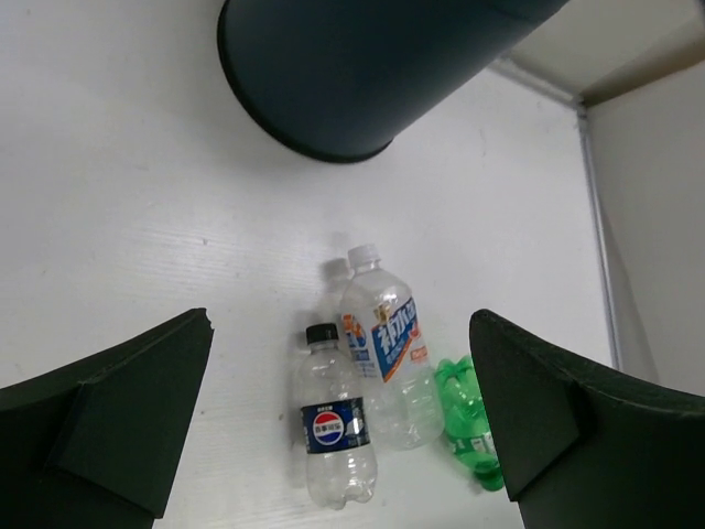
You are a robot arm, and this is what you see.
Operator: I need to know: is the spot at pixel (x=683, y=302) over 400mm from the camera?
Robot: yep
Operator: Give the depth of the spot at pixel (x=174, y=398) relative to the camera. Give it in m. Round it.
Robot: approximately 0.12m
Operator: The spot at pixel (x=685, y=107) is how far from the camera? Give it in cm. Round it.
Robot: approximately 72cm
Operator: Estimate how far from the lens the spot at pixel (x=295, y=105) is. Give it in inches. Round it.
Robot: approximately 16in
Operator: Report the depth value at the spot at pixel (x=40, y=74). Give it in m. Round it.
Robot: approximately 0.34m
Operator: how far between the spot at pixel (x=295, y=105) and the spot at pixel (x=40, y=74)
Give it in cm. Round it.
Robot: approximately 21cm
